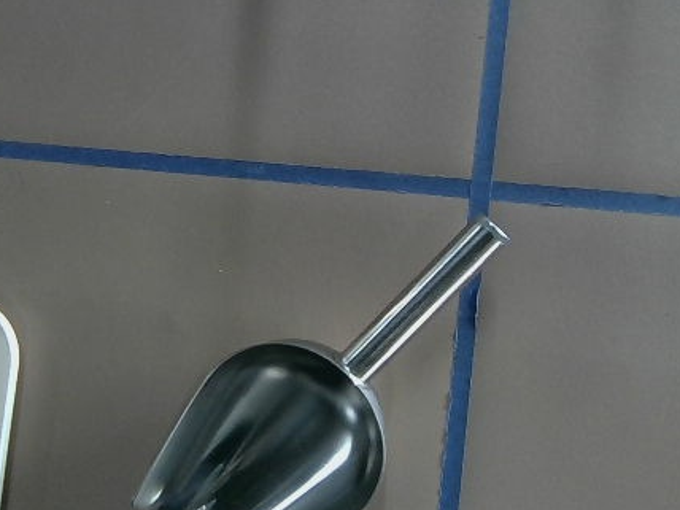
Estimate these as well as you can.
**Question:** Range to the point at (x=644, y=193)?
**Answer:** 37.6 cm

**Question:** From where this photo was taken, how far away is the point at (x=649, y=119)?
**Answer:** 37.7 cm

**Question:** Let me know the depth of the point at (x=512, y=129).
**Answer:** 38.5 cm

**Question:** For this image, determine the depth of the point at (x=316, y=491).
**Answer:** 36.0 cm

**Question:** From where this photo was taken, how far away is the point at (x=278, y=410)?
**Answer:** 35.8 cm

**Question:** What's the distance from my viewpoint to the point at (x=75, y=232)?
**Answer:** 41.2 cm

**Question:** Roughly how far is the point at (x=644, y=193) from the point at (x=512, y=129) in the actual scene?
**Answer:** 7.3 cm

